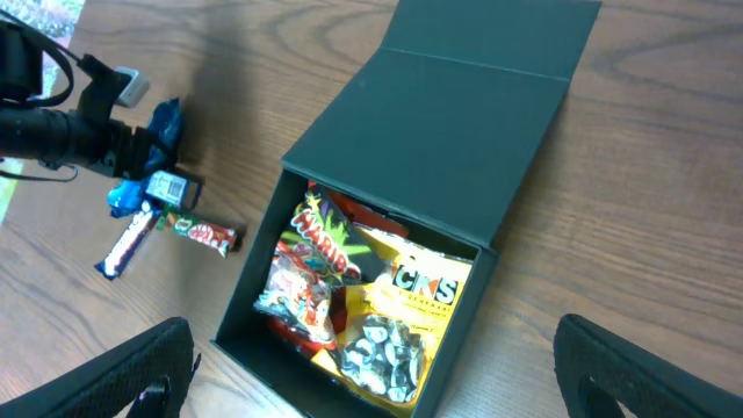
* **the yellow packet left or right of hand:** right
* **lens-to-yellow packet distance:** 31.7 cm
